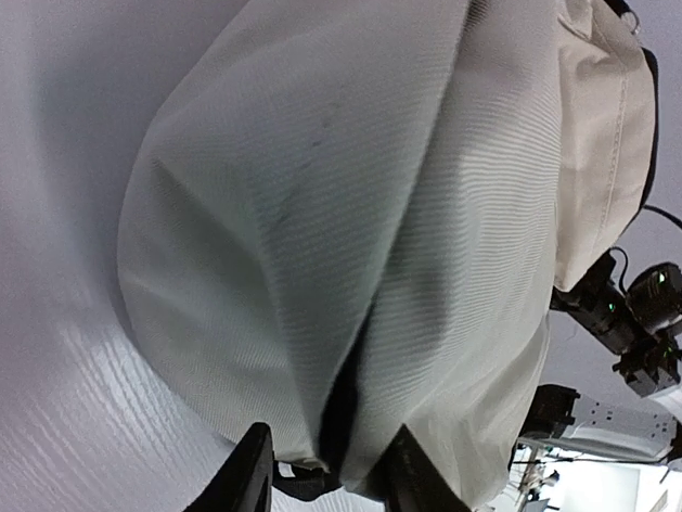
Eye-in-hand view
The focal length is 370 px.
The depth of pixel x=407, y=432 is 3 inches.
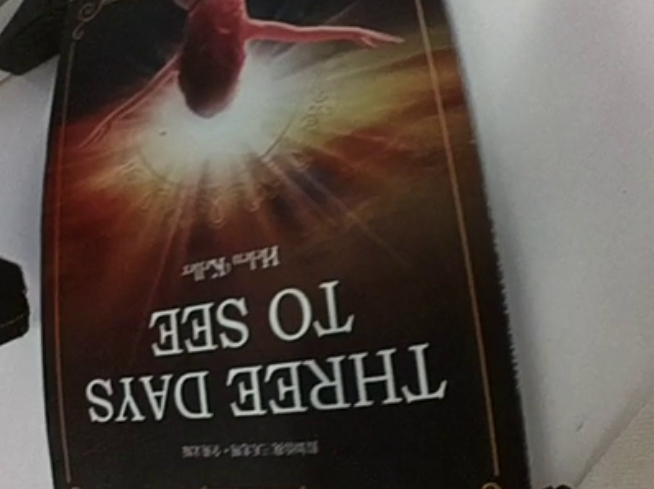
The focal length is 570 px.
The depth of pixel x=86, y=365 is 7 inches.
